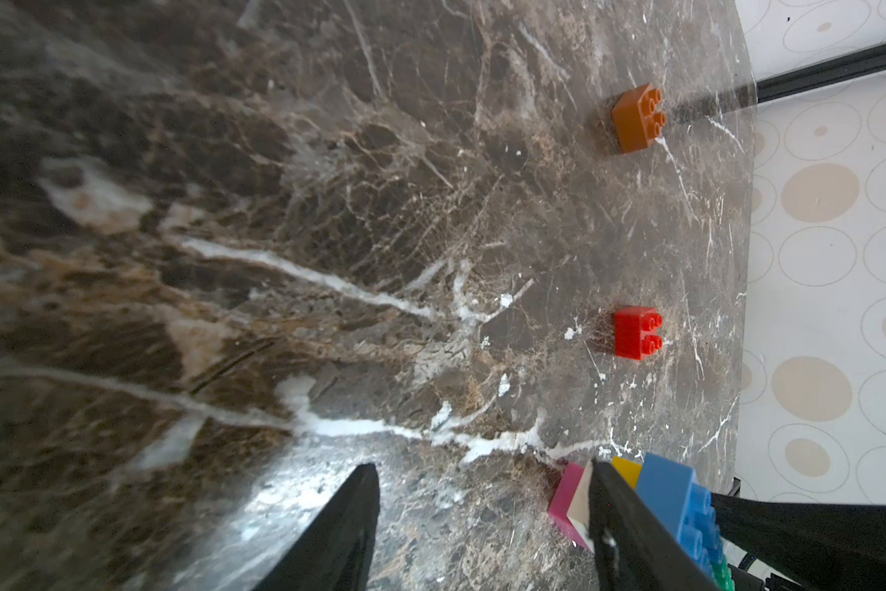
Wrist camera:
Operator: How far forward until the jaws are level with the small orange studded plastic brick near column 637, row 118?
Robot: 7.9 in.
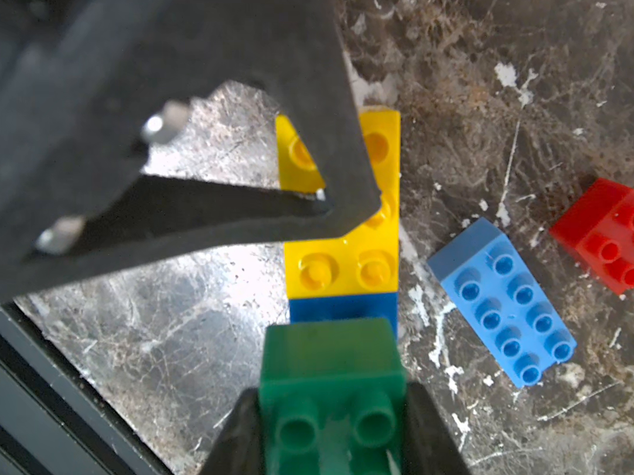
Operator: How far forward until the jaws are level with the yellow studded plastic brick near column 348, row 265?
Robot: 1.0 in.
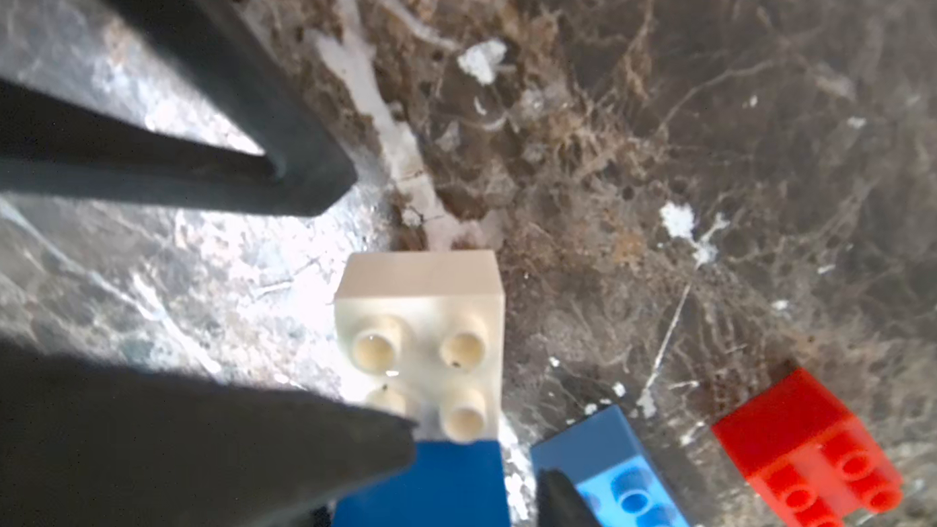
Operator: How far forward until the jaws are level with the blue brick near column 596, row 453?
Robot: 1.2 in.
